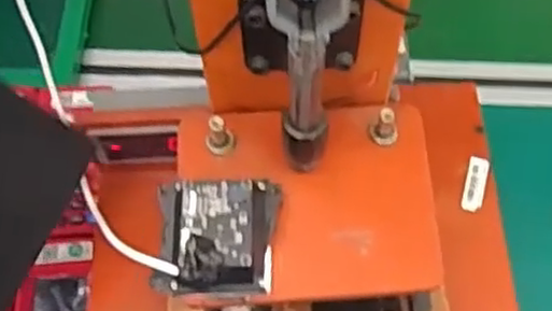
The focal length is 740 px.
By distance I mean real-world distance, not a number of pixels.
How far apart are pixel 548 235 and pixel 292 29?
0.340 metres

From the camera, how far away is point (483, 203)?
496 mm

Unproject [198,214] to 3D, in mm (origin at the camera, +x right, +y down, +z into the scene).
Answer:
(-37, 29, 365)

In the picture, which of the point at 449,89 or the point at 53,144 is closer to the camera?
the point at 53,144

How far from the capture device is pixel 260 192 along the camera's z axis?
1.261 ft

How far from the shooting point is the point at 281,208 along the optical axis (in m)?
0.389

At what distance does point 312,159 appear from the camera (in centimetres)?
39.6

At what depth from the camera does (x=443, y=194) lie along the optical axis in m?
0.497

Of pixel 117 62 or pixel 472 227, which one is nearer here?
pixel 472 227

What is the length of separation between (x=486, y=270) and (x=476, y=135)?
0.100m

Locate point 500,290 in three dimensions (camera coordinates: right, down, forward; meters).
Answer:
(0.145, 0.087, 0.468)

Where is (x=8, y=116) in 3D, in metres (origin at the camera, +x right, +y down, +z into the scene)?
(-0.139, -0.020, 0.400)

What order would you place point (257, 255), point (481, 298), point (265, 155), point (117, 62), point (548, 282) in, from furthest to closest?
point (117, 62), point (548, 282), point (481, 298), point (265, 155), point (257, 255)

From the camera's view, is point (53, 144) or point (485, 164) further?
point (485, 164)

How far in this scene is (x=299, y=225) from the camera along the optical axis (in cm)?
38.5

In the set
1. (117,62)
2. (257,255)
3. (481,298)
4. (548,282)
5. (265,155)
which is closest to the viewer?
(257,255)

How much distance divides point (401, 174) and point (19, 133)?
0.672ft

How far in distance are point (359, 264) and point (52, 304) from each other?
243 millimetres

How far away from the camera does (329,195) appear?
39.3cm

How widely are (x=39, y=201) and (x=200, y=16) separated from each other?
14.9cm

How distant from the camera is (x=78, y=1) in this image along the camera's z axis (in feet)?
2.100

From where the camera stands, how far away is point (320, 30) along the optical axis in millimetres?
299

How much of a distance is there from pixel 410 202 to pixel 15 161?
21.1cm
